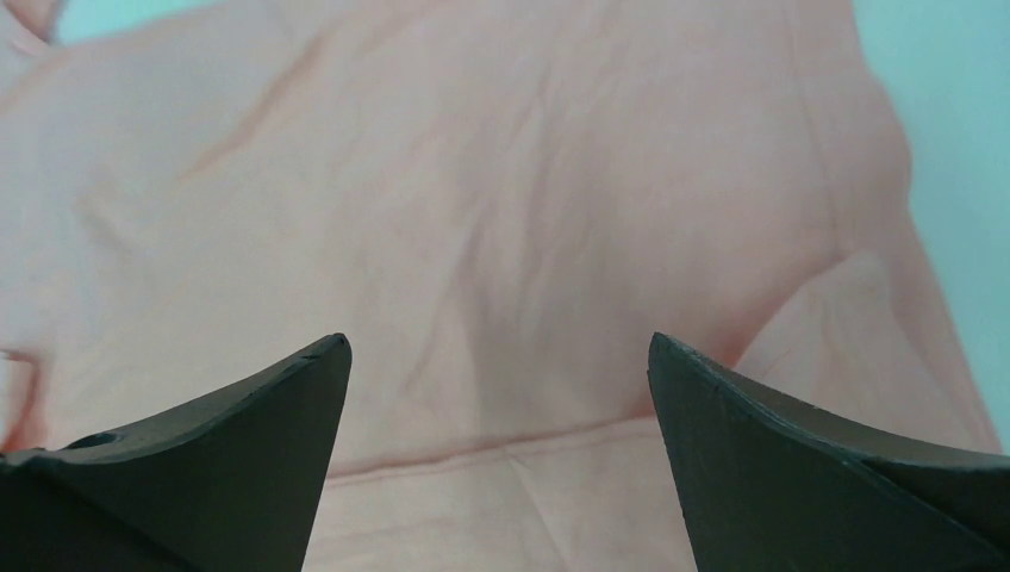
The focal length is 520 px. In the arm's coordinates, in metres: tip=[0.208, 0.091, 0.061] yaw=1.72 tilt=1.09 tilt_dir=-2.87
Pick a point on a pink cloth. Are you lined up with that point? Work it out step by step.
Pink cloth: pixel (488, 184)
Where the gripper would land if it went straight down: (531, 356)
Gap right in the image ≈ -0.017 m
Gap up in the image ≈ 0.072 m
Image right, in the arm's axes = (cos(yaw), sin(yaw)) = (cos(1.72), sin(1.72)) = (-0.149, 0.989)
Image up, in the arm's axes = (-sin(yaw), cos(yaw)) = (-0.989, -0.149)
Move = gap right × image right + gap up × image up = -0.017 × (-0.149, 0.989) + 0.072 × (-0.989, -0.149) = (-0.069, -0.028) m
Goal = tip + move = (0.208, 0.091) + (-0.069, -0.028) = (0.139, 0.063) m
Distance to move = √((-0.069)² + (-0.028)²) = 0.074 m
Lined up (within 0.02 m)? 0.074 ≥ 0.02, so no
